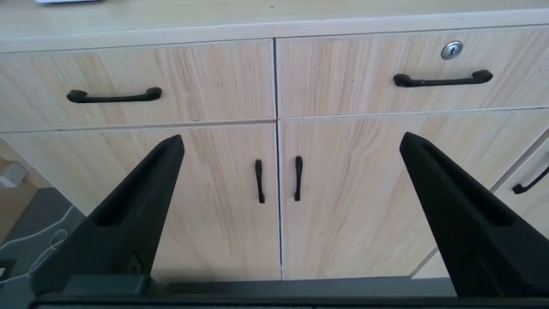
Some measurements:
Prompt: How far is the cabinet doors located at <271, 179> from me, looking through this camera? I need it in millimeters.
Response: 615 mm

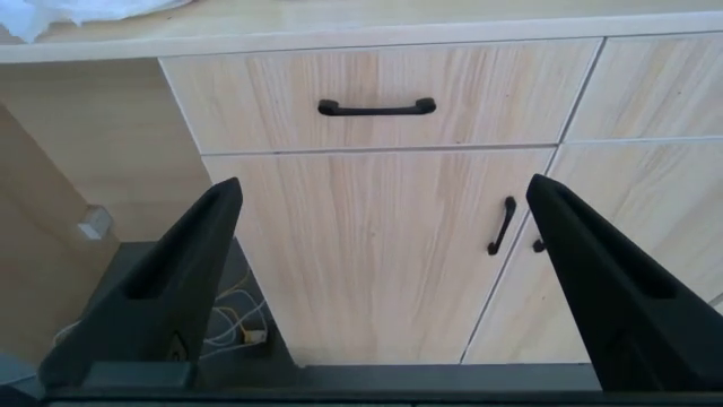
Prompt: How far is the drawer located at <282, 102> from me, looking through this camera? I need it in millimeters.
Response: 421 mm

